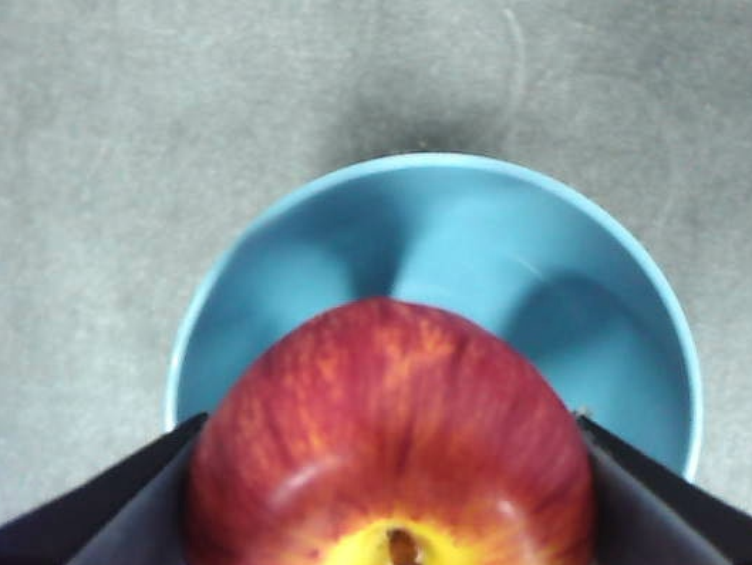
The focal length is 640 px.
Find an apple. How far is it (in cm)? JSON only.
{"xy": [390, 453], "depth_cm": 8.9}
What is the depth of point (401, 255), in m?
0.190
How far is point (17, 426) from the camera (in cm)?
21.0
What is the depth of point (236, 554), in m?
0.090
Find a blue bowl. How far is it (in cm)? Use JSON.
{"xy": [485, 239], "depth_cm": 18.1}
